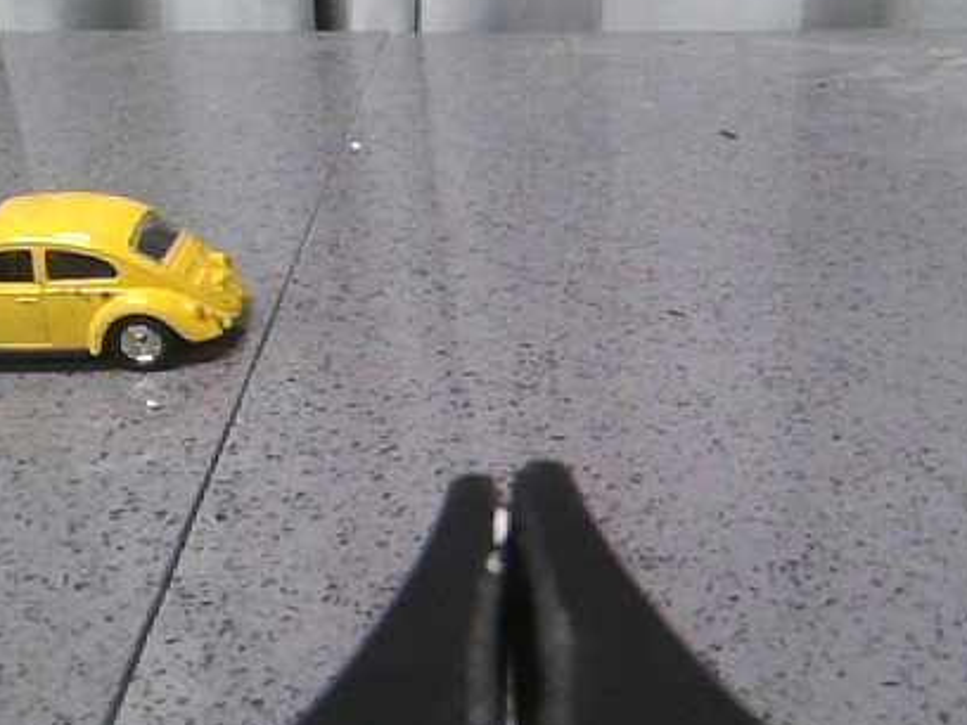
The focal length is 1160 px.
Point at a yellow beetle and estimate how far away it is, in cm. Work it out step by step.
Location: (46, 283)
Opposite edges: (42, 192), (45, 351)
Size in the image = √((45 − 42)² + (351 − 192)²) = 159 px
Actual size ≈ 4.8 cm
Depth = focal length × actual size ÷ size in the image = 1160 × 4.8 ÷ 159 = 35.0 cm
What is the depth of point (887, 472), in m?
0.281
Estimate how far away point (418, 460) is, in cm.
28.6
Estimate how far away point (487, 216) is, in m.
0.427
